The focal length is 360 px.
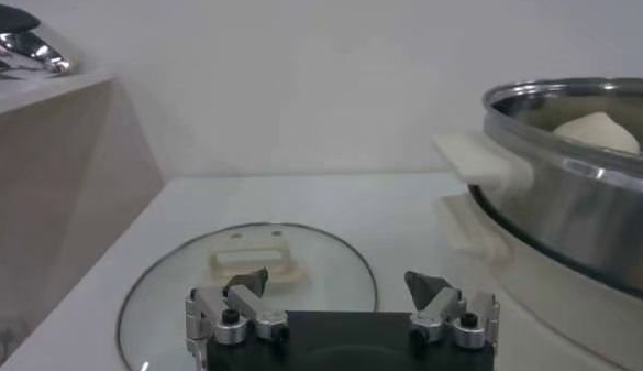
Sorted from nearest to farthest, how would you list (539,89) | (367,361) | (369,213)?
(367,361) < (539,89) < (369,213)

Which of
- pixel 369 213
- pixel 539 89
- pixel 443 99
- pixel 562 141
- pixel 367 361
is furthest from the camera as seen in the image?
pixel 443 99

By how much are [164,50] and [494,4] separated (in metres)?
0.541

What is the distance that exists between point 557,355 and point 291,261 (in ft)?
0.851

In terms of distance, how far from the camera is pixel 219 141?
675 millimetres

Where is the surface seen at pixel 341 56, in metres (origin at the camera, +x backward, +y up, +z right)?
(-0.608, 0.216, 0.033)

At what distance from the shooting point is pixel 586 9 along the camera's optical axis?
56.4cm

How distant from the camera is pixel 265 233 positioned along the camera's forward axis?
50.9cm

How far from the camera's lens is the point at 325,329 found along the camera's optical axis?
151mm

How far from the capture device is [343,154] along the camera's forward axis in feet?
2.245

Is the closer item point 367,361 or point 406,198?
point 367,361

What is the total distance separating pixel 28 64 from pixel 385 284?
608mm

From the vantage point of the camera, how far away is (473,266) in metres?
0.328

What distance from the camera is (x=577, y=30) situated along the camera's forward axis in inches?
22.79

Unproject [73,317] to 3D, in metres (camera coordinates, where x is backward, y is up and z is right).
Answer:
(-0.385, -0.141, -0.266)

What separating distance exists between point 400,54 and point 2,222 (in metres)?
0.856

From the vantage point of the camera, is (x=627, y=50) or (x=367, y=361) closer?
(x=367, y=361)

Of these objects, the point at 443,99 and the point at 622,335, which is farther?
the point at 443,99

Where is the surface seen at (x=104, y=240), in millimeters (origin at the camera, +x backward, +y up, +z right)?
(-768, -117, -461)

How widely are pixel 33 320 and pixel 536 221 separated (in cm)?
109.1

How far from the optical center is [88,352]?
0.346 metres

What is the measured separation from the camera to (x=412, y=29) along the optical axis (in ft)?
1.924
